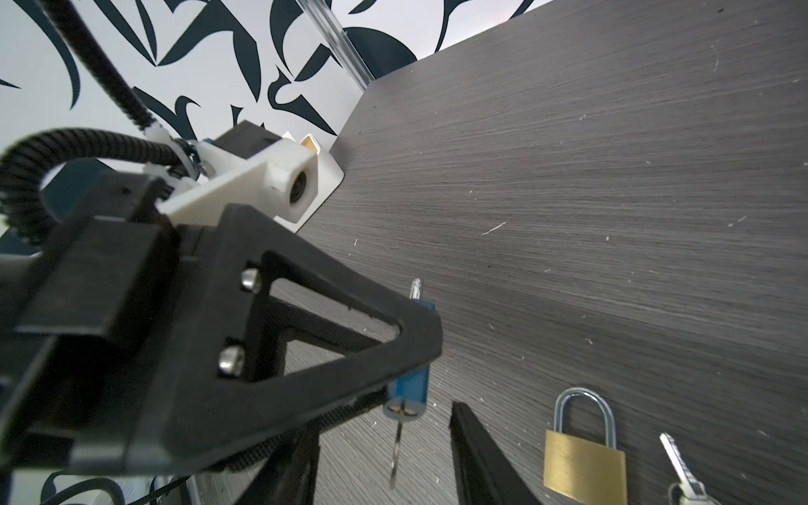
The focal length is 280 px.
Which side, right or left, should the arm veer to deliberately nudge the loose key at <680, 459>?
=> right
As seen from the camera, a string stretched from the gripper to the brass padlock at <583, 463> would run in which direction, left or right?
=> right
To reach the loose key at <680, 459> from the image centre, should the gripper move towards or away from the image's right edge?
=> towards
